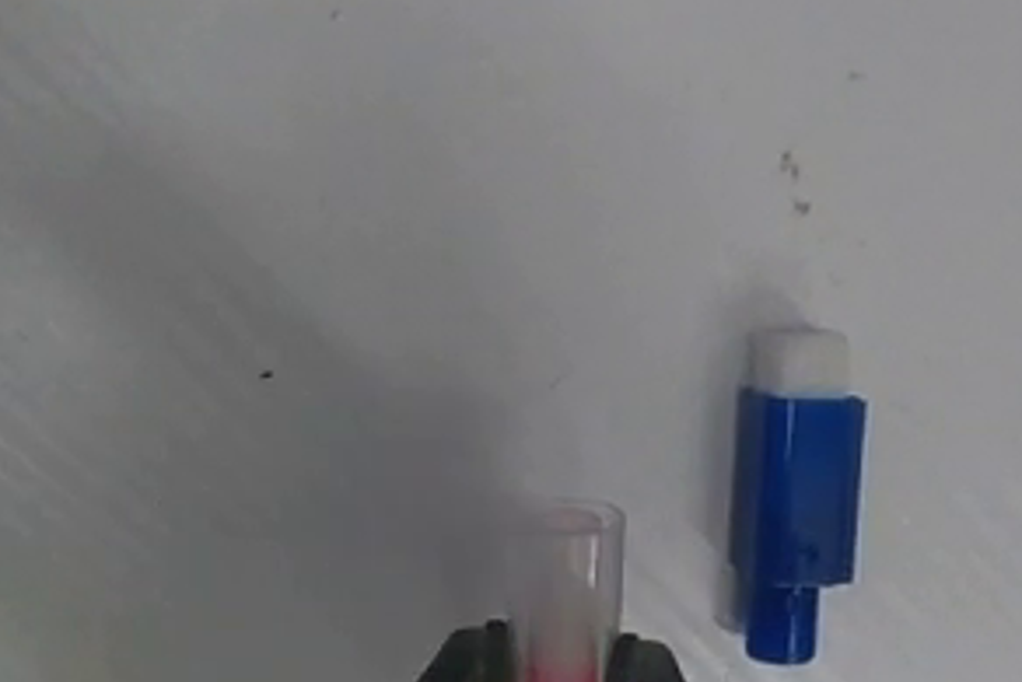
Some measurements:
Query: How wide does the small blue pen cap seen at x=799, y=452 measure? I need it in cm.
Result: 1.4 centimeters
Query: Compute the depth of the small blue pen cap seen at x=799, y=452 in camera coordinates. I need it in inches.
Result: 6.4 inches
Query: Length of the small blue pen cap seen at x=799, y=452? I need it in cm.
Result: 4.1 centimeters
